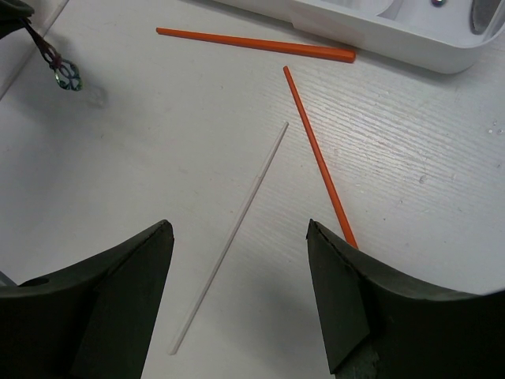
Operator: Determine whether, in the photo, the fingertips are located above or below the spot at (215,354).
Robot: Above.
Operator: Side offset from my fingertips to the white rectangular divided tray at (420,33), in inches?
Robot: Right by 4.2 in.
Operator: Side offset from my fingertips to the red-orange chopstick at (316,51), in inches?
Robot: Right by 2.2 in.
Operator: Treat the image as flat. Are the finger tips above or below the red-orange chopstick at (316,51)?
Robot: Below.
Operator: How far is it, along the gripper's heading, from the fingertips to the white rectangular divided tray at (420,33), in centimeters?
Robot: 11.1 cm.
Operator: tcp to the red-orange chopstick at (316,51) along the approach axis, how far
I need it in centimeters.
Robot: 16.0 cm.
